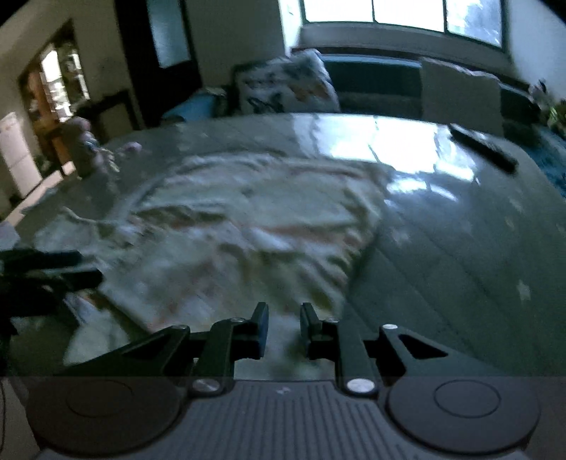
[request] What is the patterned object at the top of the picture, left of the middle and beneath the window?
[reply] It looks like a light-coloured cushion with a dark pattern.
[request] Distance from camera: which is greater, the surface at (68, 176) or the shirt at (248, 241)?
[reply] surface at (68, 176)
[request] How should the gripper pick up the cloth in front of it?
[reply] Pinch a fold or edge gently.
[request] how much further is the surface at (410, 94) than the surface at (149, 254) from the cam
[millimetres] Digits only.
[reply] 1166
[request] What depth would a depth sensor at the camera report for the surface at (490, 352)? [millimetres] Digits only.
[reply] 143
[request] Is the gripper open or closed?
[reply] The gripper is open, with a gap between its two black fingers.
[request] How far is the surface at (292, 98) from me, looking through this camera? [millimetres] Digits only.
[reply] 1437
